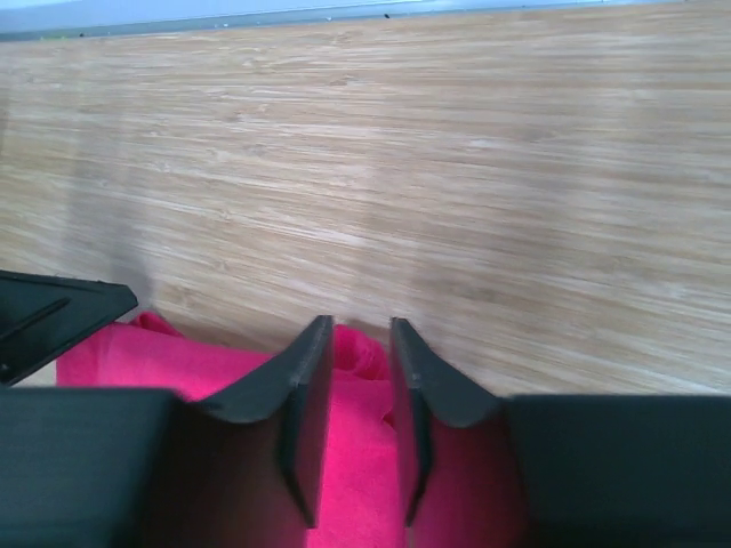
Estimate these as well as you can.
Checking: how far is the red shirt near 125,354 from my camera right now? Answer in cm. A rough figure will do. 25
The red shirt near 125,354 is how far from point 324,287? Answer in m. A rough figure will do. 0.12
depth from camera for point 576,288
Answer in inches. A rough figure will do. 7
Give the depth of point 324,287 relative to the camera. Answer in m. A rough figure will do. 0.23
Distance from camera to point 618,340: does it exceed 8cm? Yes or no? yes
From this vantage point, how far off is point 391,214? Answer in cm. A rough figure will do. 21
